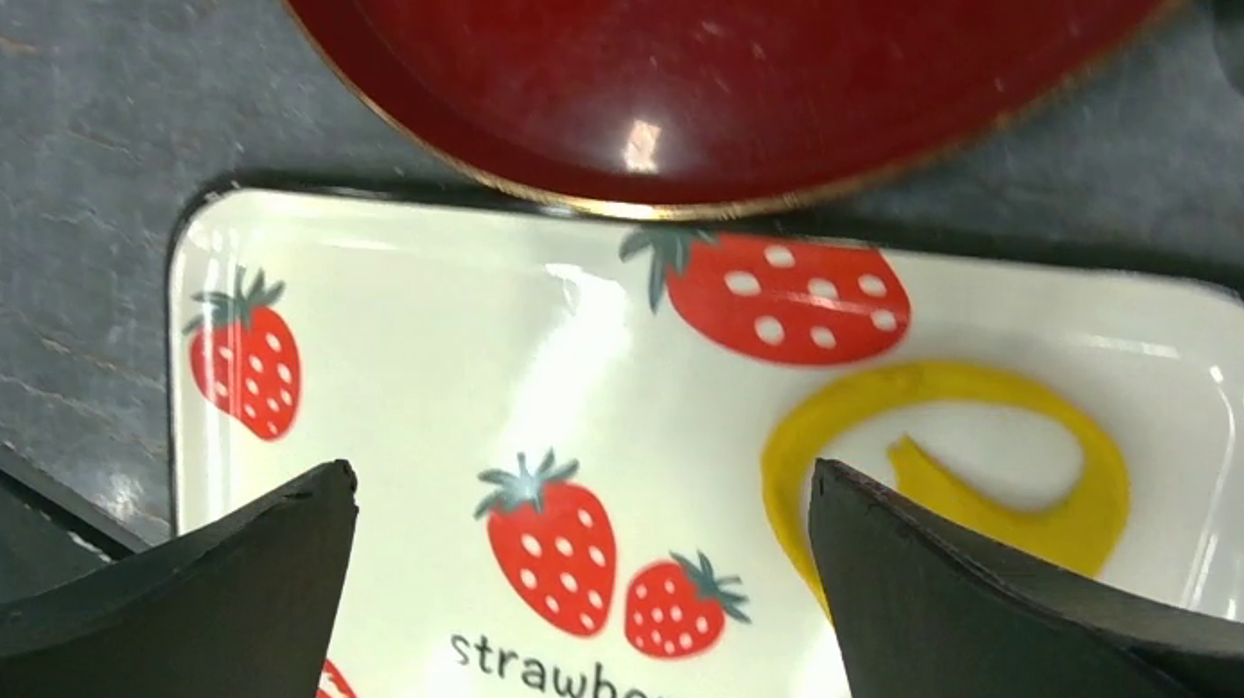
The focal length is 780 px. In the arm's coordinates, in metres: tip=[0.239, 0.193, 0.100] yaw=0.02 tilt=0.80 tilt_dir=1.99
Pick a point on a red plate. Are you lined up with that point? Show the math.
Red plate: at (709, 85)
Where the gripper would land, going straight down: (697, 400)
Gap right in the picture ≈ 0.003 m
Gap up in the picture ≈ 0.089 m
Picture right, in the arm's axes = (cos(yaw), sin(yaw)) = (cos(0.02), sin(0.02)) = (1.000, 0.020)
Picture up, in the arm's axes = (-sin(yaw), cos(yaw)) = (-0.020, 1.000)
Move = gap right · picture right + gap up · picture up = 0.003 · (1.000, 0.020) + 0.089 · (-0.020, 1.000) = (0.001, 0.089) m
Goal = tip + move = (0.239, 0.193) + (0.001, 0.089) = (0.240, 0.282) m
Distance to move = √(0.001² + 0.089²) = 0.089 m
Lined up (within 0.02 m)? 0.089 ≥ 0.02, so no
